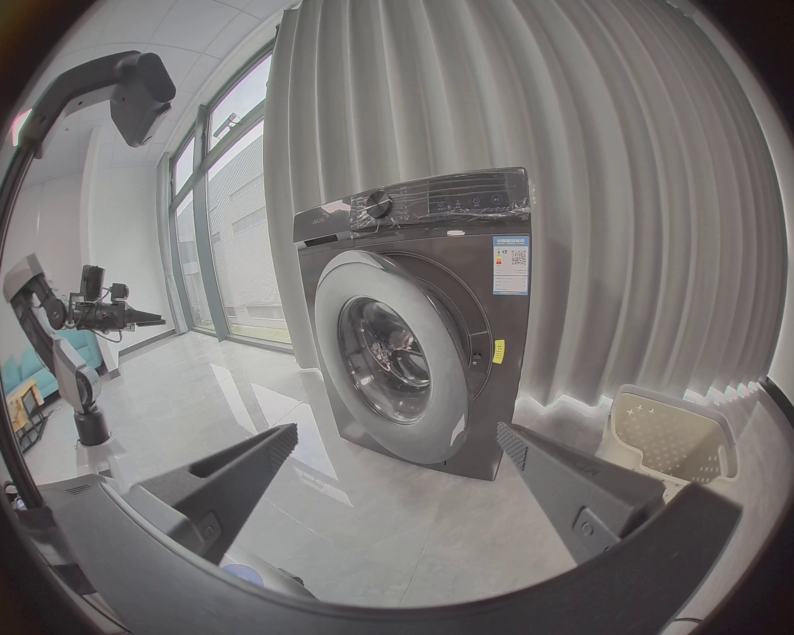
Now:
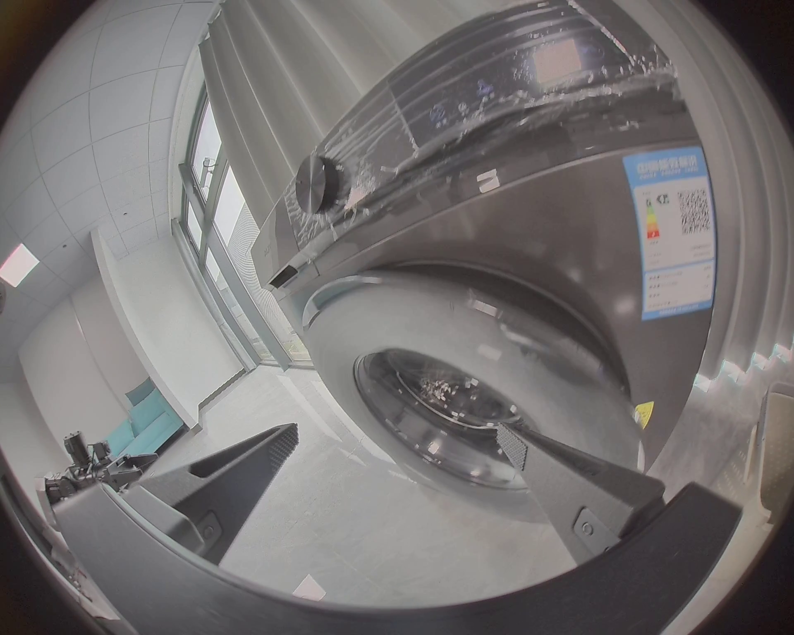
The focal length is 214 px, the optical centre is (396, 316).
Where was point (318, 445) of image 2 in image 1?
[251, 406]
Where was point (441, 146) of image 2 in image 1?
[437, 217]
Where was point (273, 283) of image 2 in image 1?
[308, 242]
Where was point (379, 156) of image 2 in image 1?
[414, 209]
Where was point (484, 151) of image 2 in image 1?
[449, 223]
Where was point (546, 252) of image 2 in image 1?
[460, 262]
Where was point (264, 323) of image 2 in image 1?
[215, 288]
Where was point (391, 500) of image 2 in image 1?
[320, 453]
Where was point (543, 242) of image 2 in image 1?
[459, 258]
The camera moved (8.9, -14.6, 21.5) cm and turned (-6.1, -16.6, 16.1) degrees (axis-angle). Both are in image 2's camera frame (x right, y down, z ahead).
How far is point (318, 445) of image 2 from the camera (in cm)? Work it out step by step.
Match in image 1: (251, 406)
Lens distortion: too large to triangulate
Estimated depth ≈ 99.8 cm
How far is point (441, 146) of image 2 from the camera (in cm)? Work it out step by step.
Match in image 1: (437, 217)
Lens distortion: too large to triangulate
Estimated depth ≈ 11.3 cm
